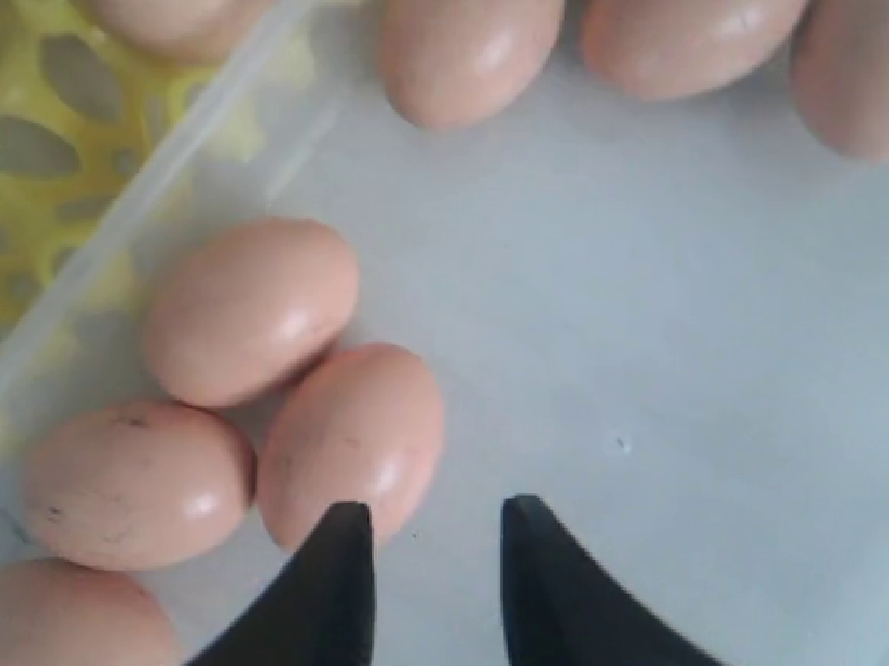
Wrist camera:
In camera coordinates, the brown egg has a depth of 17.4 cm.
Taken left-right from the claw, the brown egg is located 1.8 cm to the left.
